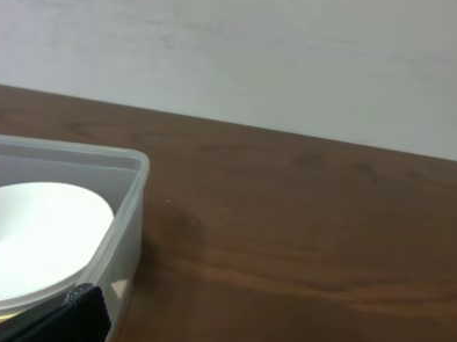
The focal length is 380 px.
TCP to the white bowl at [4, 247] along tool axis (centimetres)	14.1
the white bowl side relative to gripper (left/right)	left
